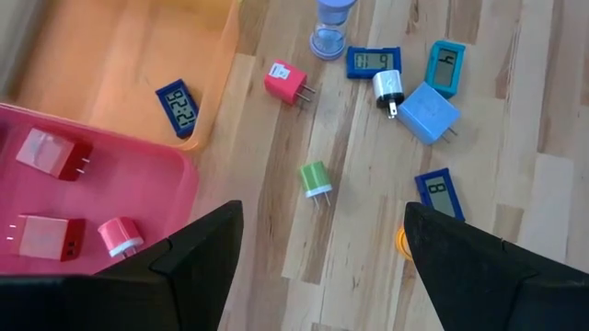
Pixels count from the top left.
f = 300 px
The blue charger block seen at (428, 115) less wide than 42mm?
No.
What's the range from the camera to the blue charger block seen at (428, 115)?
Approximately 0.329m.
